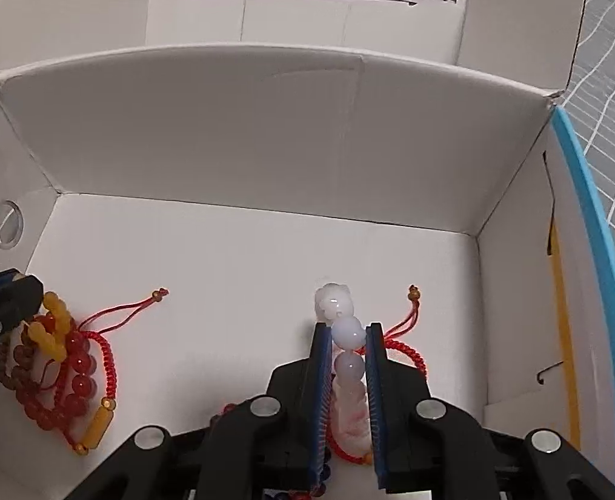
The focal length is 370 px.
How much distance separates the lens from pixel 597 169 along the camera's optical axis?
27.9cm

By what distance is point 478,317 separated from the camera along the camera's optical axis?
0.204 meters

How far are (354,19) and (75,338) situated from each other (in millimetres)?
360

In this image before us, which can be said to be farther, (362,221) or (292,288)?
(362,221)

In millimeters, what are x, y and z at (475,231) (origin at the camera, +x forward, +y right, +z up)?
(227, 110, 12)

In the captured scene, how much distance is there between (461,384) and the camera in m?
0.185

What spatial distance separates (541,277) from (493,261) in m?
0.060

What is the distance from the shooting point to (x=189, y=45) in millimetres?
146

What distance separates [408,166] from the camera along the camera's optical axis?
190mm

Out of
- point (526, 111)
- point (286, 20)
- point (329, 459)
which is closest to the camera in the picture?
point (526, 111)

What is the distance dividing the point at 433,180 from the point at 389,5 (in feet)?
0.770

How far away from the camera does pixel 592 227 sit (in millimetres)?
104

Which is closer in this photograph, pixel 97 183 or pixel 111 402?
pixel 111 402

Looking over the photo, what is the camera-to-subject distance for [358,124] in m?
0.171

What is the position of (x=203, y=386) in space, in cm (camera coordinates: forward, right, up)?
(18.9, -5.8, -7.4)

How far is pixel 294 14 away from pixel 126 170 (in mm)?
232

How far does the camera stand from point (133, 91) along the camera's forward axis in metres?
0.168

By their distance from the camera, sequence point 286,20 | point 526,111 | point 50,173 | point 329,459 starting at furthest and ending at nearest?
point 286,20 > point 50,173 > point 329,459 > point 526,111

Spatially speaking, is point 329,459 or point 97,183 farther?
point 97,183

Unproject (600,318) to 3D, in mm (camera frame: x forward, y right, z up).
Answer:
(93, 95, -23)

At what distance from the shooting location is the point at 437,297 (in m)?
0.211

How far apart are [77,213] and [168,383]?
154 millimetres

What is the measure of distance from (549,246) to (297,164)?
13.5 centimetres
